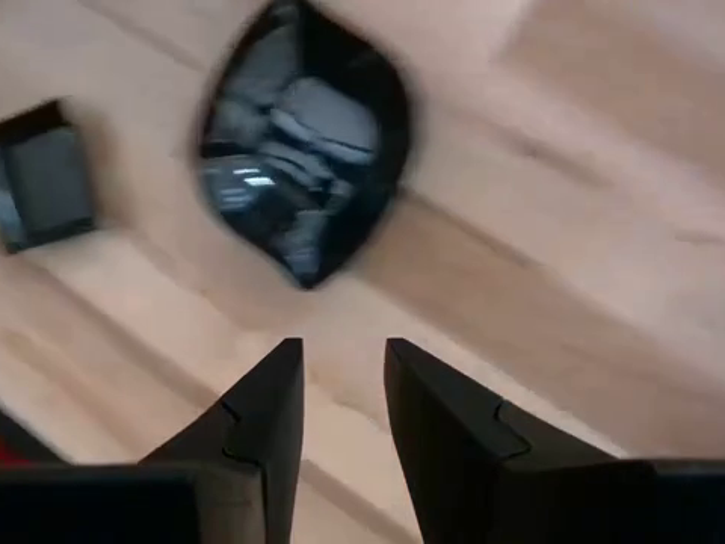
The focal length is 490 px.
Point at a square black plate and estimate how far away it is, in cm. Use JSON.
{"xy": [30, 153], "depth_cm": 23.5}
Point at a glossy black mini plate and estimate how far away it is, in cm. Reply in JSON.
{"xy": [305, 123], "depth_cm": 18.3}
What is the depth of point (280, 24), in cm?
18.0
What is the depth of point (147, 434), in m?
0.262
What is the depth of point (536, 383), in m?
0.202
